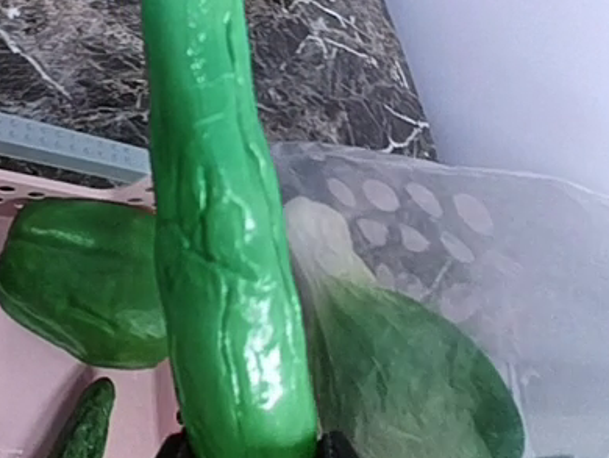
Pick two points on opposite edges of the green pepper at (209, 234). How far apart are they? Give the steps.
Real span ~ 1.8 cm
Edge pixels: (156, 244), (282, 222)
Apparent span = sqrt((282 - 156)**2 + (244 - 222)**2) = 128 px
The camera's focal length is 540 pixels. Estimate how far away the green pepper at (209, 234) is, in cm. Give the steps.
Distance = focal length * real span / apparent span = 540 * 1.8 / 128 = 7.6 cm
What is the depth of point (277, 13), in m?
0.49
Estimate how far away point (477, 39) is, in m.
0.70
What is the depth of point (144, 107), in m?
0.34
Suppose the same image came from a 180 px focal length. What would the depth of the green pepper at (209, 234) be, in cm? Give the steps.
Distance = focal length * real span / apparent span = 180 * 1.8 / 128 = 2.5 cm
